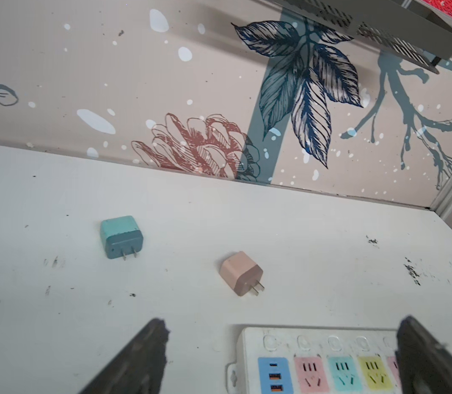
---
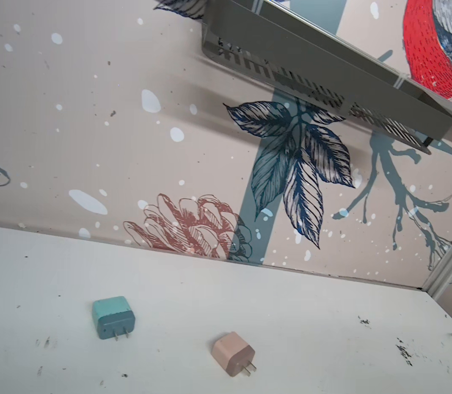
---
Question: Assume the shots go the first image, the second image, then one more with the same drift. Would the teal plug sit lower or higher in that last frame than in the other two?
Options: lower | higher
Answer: lower

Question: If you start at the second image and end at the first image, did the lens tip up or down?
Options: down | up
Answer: down

